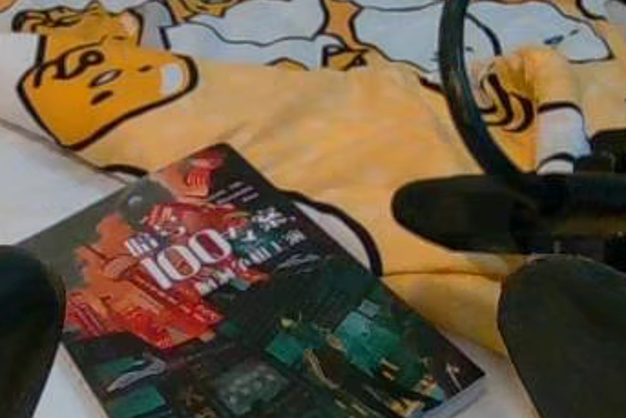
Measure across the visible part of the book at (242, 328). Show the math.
True span: about 13.5 cm
Edges: (103, 417), (353, 259)
Apparent span = sqrt((353 - 103)^2 + (417 - 259)^2) = 296 px
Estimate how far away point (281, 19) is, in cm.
62.5
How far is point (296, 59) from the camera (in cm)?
55.3
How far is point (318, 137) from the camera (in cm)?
42.3
